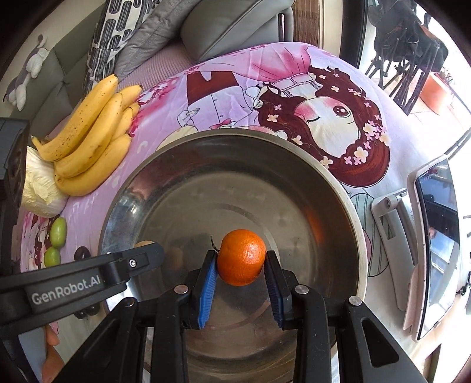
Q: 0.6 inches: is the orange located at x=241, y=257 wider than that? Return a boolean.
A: True
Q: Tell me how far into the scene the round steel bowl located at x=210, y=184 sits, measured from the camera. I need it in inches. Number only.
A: 6.9
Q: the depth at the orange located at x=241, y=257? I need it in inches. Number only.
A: 4.1
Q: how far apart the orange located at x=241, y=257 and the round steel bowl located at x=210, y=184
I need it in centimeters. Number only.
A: 9.4
